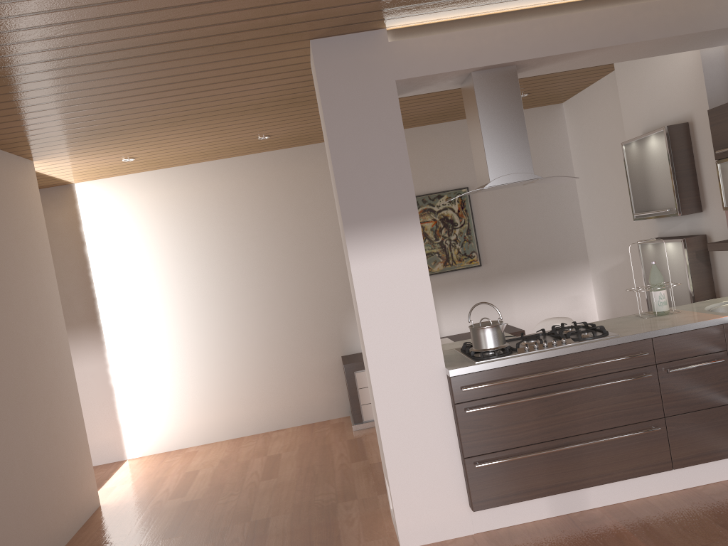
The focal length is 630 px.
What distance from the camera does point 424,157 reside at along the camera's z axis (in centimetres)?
625

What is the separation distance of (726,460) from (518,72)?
244 cm

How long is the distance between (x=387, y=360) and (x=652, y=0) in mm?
2407

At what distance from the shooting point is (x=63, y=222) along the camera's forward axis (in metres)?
6.00

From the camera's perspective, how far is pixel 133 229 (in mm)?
6051

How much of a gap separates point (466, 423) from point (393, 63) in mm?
1902

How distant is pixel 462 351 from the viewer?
363 cm

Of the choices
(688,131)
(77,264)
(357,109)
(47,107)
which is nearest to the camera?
(357,109)

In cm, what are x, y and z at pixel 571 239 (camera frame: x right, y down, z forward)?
(210, -33, 639)

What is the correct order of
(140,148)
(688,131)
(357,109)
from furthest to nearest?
1. (140,148)
2. (688,131)
3. (357,109)

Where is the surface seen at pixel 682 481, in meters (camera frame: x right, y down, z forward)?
(1.74, 1.14, 3.44)

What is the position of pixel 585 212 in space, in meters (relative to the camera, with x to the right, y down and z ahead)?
(2.21, -0.60, 6.28)

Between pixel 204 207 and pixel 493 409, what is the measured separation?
383 cm

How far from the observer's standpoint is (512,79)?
3.40 meters

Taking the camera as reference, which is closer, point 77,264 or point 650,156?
point 650,156

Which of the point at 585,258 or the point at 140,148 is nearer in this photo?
the point at 140,148

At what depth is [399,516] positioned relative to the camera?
3.33 metres

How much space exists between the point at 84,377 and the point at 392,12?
4.70 metres

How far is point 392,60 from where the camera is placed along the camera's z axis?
3.27 m

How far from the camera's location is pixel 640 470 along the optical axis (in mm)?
3339

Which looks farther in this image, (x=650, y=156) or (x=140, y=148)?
(x=140, y=148)

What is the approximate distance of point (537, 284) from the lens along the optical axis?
20.9ft

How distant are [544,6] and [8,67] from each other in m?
2.67
